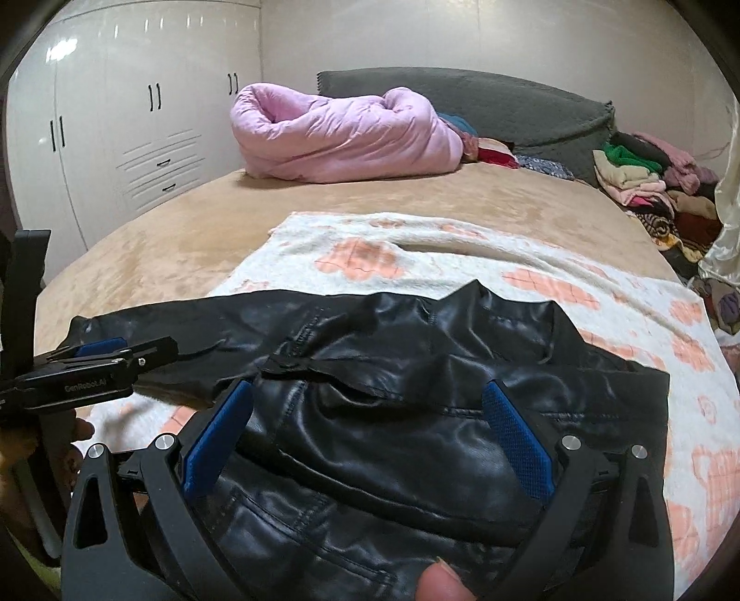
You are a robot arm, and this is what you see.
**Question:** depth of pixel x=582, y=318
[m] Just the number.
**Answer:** 0.333

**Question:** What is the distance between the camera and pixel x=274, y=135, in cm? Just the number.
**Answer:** 75.1

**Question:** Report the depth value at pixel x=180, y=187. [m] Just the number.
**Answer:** 1.695

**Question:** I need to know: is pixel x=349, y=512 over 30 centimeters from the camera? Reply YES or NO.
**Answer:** NO

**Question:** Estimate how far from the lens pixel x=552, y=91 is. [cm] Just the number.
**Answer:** 117.7

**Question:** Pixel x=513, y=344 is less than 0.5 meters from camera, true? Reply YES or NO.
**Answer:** YES

